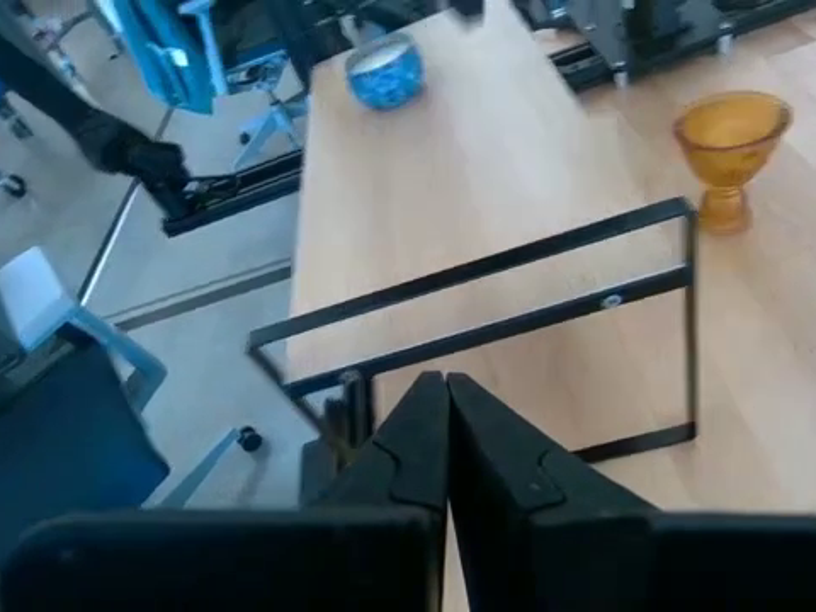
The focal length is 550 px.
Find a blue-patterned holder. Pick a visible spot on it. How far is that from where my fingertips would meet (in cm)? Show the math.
Where the fingertips would meet: at (450, 398), depth ≈ 10.9 cm
Blue-patterned holder: at (386, 79), depth ≈ 42.8 cm
Forward = object depth − fingertip depth = 42.8 − 10.9 = 31.9 cm
Right of the fingertips ≈ -1.8 cm
Down from the fingertips ≈ -19.3 cm
Distance = √(forward² + right² + down²) = √(31.9² + (-1.8)² + (-19.3)²) = 37.3 cm
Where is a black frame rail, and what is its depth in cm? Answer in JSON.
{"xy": [352, 376], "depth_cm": 27.1}
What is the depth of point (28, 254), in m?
0.97
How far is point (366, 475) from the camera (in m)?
0.07
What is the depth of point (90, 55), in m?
4.88
